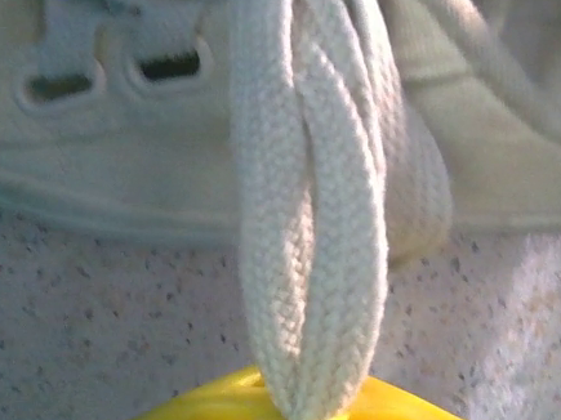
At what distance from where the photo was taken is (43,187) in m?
0.123

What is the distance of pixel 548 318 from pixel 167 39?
0.140m

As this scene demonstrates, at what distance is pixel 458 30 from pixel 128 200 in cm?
8.3

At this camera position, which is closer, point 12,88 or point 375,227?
point 375,227

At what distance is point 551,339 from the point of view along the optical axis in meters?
0.156

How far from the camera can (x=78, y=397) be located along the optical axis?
0.531 ft

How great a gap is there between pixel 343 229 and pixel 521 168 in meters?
0.047

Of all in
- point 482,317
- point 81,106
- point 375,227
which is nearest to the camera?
point 375,227

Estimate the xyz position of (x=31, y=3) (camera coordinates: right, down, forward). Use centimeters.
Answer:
(-5.8, -4.8, 11.7)

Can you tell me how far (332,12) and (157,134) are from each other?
0.058 meters

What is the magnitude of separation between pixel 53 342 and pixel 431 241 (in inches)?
5.22

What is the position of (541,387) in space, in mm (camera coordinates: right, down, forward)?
(83, 56, 156)

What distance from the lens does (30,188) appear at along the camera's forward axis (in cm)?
12.4

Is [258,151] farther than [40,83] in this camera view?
No

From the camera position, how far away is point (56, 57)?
4.27 inches

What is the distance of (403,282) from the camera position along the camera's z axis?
0.521 feet

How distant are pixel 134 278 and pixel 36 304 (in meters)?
0.033

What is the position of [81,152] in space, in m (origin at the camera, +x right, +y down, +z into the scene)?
(-0.047, -0.014, 0.119)

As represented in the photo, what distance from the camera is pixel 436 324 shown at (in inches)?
6.22

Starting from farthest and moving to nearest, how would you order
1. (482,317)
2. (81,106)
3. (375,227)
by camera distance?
(482,317) → (81,106) → (375,227)

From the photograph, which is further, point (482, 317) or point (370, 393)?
point (482, 317)

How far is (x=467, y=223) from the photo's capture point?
4.72 inches

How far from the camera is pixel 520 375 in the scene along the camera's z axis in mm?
157
